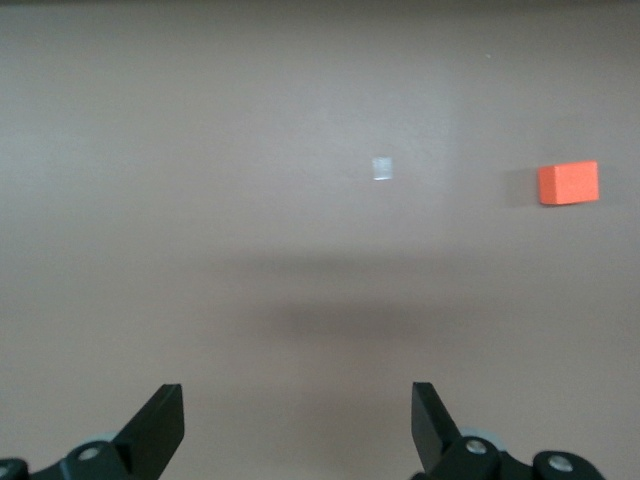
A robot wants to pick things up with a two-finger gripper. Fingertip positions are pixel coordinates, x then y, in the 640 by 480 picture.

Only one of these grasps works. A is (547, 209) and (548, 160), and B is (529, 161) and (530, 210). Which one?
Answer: A

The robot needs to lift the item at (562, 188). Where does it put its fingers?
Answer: [[550, 210], [573, 156]]

